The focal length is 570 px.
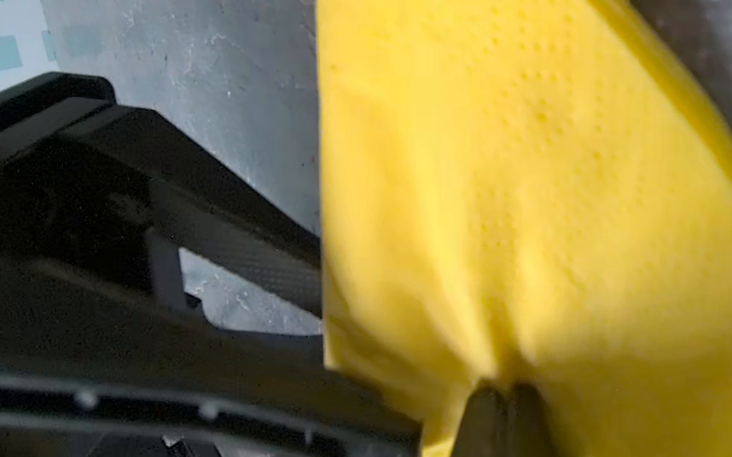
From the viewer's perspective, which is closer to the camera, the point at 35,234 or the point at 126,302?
the point at 126,302

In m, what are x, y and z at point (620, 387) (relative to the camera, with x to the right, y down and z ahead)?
(0.032, 0.018, 0.071)

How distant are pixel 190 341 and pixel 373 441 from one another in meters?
0.030

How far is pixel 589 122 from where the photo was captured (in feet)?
0.196

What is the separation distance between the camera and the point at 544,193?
69mm

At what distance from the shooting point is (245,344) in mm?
99

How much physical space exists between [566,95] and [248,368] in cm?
6.1

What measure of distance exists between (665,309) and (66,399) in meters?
0.078

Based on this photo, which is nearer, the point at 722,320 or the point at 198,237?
the point at 722,320

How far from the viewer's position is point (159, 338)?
9.6 centimetres

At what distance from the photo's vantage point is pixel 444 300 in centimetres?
9.2

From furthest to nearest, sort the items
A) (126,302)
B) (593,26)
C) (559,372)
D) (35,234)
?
(35,234) > (126,302) > (559,372) > (593,26)

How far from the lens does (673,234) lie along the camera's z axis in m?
0.058

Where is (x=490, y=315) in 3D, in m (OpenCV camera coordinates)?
(0.018, 0.011, 0.084)

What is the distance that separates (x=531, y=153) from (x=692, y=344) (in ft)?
0.089

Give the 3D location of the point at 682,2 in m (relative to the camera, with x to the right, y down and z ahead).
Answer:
(0.032, -0.021, 0.051)

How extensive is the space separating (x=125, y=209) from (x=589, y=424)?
94mm

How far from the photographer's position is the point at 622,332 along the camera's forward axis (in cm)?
6.7

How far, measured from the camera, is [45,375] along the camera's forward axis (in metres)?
0.089

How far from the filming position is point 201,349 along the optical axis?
3.80 inches

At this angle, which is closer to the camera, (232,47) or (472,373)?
(472,373)

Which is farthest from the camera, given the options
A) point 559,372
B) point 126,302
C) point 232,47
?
point 232,47
